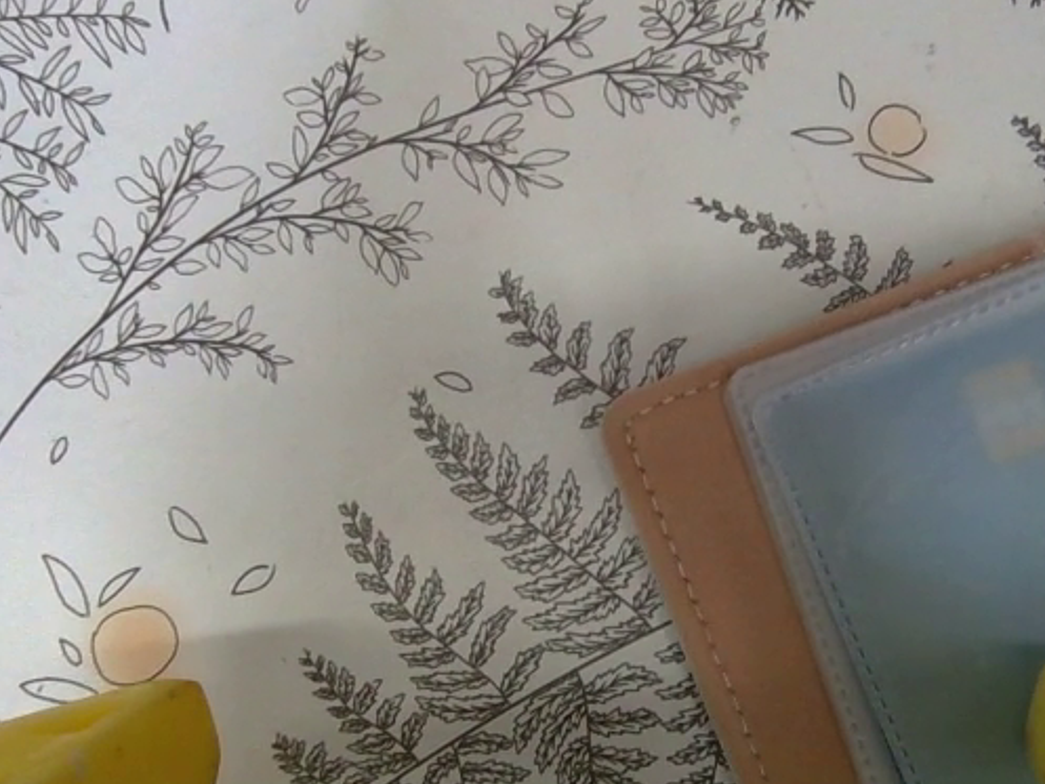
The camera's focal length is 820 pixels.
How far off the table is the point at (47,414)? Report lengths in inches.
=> It's 0.0 inches up.
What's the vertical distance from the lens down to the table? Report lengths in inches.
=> The camera is at 4.3 inches.
